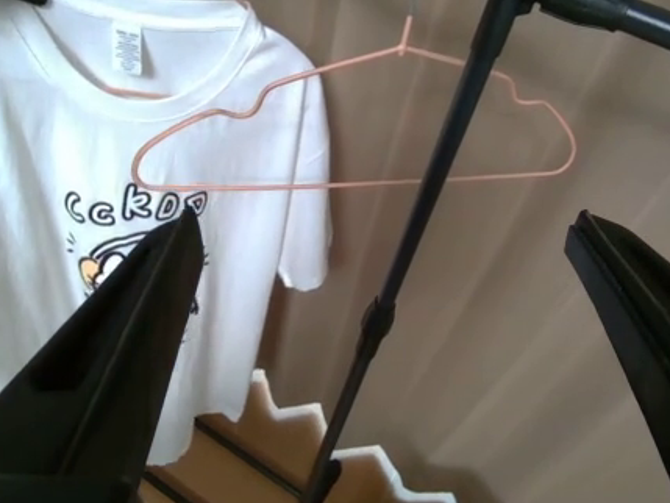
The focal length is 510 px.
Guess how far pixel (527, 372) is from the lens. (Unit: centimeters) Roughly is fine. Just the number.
85
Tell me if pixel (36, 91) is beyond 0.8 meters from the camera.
no
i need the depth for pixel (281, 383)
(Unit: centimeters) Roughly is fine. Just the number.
130
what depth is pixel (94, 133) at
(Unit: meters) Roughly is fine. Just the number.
0.54
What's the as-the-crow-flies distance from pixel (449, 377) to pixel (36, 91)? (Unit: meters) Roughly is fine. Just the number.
0.80
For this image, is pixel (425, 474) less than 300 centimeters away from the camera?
yes
